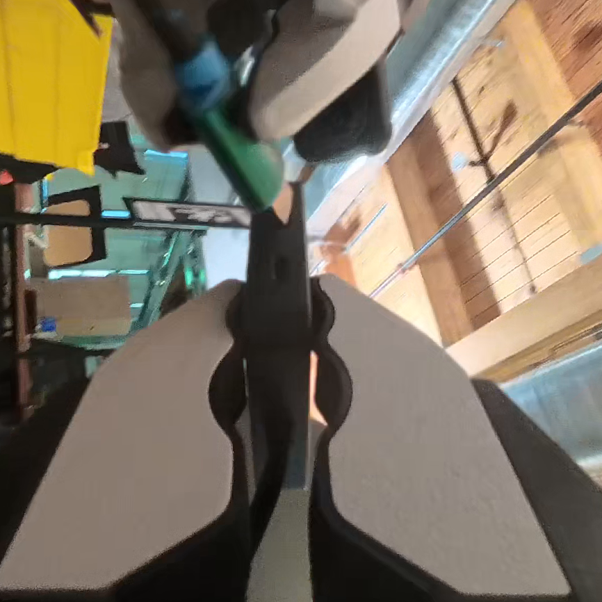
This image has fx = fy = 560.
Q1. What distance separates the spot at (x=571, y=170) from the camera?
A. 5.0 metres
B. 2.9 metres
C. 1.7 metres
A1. B.

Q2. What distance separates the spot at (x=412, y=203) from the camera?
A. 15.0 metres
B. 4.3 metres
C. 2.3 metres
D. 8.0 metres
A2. B.

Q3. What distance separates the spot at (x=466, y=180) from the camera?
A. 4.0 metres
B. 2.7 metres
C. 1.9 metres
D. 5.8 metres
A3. A.

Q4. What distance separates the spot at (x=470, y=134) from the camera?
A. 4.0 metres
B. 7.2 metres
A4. A.

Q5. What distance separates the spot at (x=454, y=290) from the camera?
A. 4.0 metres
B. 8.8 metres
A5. A.

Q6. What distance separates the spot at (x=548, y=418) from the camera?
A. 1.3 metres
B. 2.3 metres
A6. B.

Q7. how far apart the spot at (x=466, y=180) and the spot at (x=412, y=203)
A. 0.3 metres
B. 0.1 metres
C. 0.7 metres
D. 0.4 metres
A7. D.

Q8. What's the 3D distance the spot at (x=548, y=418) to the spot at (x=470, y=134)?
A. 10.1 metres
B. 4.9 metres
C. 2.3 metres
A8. C.

